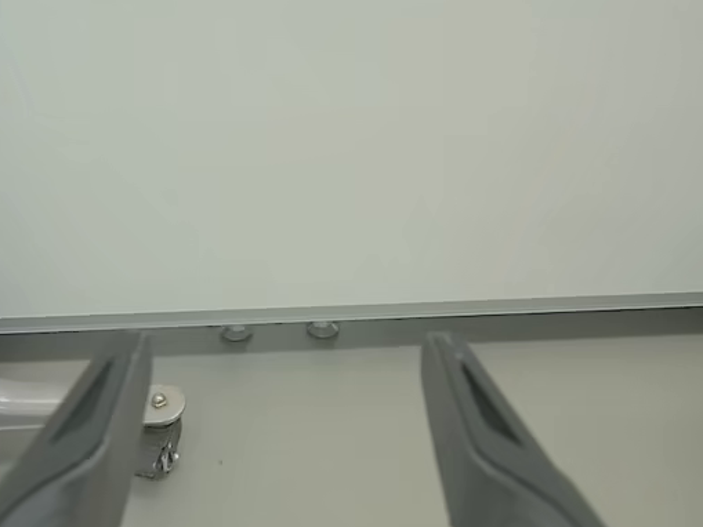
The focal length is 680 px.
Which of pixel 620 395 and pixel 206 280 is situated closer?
pixel 206 280

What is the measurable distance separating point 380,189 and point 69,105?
28.2cm

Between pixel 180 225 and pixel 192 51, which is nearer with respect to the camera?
pixel 192 51

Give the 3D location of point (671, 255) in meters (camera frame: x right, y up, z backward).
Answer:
(0.332, 0.007, -0.746)

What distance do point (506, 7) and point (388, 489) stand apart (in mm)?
425

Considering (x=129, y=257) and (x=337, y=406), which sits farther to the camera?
(x=337, y=406)

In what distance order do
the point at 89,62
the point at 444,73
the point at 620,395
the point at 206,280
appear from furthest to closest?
the point at 620,395 > the point at 206,280 > the point at 444,73 > the point at 89,62

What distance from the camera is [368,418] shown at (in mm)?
694

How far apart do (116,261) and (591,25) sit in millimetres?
463

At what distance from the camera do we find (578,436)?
2.291 feet

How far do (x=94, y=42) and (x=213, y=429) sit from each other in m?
0.377

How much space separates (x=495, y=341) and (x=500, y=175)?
236mm

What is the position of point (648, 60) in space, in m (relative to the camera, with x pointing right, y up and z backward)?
(0.249, 0.171, -0.612)

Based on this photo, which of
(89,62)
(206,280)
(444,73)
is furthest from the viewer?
(206,280)

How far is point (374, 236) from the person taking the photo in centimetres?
66.8

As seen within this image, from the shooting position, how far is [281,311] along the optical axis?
0.704m

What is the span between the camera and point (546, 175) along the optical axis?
662 mm

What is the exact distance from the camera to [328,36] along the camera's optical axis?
1.802 feet

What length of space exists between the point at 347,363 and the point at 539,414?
20.8 cm

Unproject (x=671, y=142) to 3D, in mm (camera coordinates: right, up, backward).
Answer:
(292, 110, -664)

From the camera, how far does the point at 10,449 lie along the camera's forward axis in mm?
616

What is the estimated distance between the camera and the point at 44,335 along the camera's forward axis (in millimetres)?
751

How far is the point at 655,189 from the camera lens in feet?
2.273
